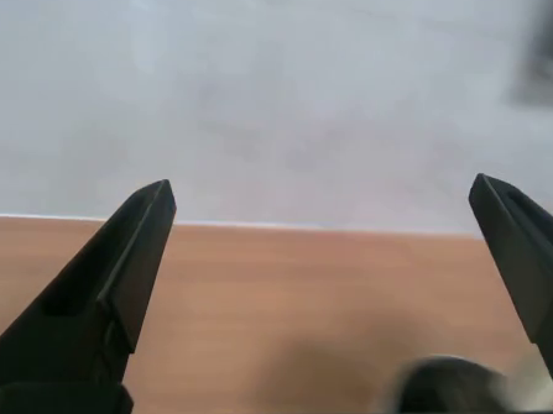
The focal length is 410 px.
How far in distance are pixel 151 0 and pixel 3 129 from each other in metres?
0.297

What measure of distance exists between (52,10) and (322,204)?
504mm

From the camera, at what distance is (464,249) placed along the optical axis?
2.760 ft

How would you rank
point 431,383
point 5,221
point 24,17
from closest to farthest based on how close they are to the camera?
point 431,383
point 24,17
point 5,221

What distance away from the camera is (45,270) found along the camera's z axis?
587 millimetres

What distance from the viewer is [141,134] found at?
0.628 meters

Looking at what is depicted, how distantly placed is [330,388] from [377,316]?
171mm

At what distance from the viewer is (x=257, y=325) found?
1.926ft

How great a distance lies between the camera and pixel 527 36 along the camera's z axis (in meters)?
0.604

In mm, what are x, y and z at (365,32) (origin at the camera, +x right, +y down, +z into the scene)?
(132, -256, 576)

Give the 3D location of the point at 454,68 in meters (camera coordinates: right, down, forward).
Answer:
(0.287, -0.222, 0.622)

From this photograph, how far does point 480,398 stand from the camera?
0.332 metres

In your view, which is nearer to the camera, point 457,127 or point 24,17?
point 24,17

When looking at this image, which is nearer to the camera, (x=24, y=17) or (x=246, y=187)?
(x=24, y=17)

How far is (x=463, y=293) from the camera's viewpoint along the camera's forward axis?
0.745 metres

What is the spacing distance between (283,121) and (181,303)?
12.65 inches

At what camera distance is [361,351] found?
587 mm

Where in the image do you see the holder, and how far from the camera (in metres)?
(457, 387), 0.339 metres
